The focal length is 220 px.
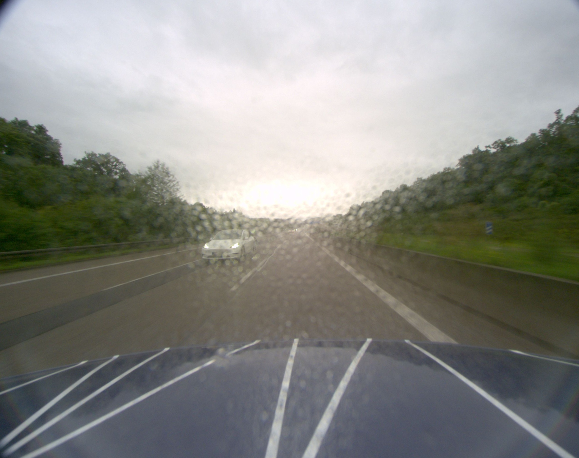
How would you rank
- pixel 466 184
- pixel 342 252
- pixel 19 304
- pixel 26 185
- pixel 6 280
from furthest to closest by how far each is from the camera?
pixel 466 184
pixel 26 185
pixel 342 252
pixel 6 280
pixel 19 304

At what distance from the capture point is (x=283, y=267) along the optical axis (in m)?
9.37

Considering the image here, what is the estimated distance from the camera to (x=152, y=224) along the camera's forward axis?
24.5 metres

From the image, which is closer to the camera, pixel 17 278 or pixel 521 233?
pixel 17 278

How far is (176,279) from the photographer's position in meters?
7.71

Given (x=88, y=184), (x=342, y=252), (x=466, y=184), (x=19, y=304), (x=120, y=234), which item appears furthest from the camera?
(x=466, y=184)

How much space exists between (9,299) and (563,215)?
139 ft

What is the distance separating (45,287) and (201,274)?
4608mm

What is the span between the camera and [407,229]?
49474mm

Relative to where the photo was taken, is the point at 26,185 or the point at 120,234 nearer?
the point at 120,234

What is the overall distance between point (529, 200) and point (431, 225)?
14003 mm

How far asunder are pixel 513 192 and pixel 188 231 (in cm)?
5286

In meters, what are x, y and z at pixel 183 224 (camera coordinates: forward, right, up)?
(33.14, -15.89, 0.64)

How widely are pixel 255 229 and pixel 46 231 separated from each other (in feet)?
210

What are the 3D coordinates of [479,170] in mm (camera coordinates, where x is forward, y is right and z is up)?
(48721, 44339, 13463)

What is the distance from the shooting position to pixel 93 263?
40.2ft

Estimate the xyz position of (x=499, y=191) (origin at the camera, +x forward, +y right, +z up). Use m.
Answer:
(37.67, 38.01, 6.63)

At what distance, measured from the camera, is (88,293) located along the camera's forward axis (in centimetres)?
631

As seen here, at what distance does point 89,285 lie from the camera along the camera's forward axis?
7227 mm

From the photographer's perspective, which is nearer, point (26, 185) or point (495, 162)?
point (26, 185)

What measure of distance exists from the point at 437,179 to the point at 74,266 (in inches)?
2906

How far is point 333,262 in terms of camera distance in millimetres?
10300

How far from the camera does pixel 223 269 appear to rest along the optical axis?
9412 mm
